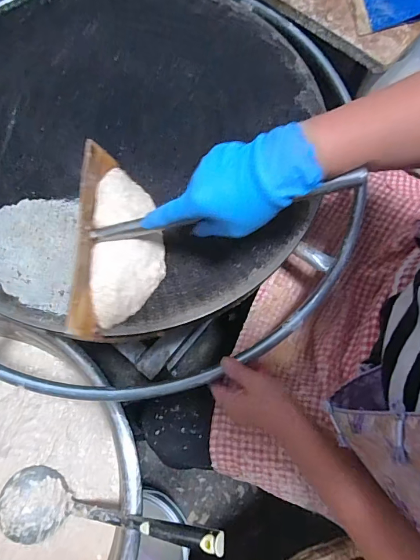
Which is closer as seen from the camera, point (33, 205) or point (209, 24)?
point (33, 205)

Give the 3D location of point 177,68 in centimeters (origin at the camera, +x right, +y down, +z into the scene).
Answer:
(-4.9, -31.7, 57.6)

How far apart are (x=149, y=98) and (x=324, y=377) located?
18.28 inches

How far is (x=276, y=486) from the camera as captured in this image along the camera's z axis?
18.83 inches

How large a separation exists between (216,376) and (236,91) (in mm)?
418

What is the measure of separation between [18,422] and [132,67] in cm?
59.3

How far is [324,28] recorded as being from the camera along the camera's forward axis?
0.644m

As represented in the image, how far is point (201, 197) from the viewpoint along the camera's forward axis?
1.136ft

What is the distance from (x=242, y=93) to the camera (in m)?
0.574

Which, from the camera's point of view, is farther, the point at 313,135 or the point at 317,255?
the point at 317,255

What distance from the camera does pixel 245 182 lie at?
0.323 m

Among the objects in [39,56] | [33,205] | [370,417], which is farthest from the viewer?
[39,56]

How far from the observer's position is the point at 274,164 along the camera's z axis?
31.5cm

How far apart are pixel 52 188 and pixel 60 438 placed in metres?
0.409

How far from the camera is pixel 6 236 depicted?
0.470 metres

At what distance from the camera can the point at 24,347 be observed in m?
0.662

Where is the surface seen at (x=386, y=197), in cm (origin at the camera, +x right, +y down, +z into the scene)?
(27.5, -12.7, 59.9)

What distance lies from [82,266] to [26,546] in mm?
473

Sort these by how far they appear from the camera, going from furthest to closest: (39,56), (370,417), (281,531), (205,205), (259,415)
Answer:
1. (281,531)
2. (39,56)
3. (259,415)
4. (205,205)
5. (370,417)

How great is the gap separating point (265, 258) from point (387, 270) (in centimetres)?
19.9

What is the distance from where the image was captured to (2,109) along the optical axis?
0.540 m

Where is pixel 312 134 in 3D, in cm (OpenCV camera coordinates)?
(8.3, -11.7, 31.2)
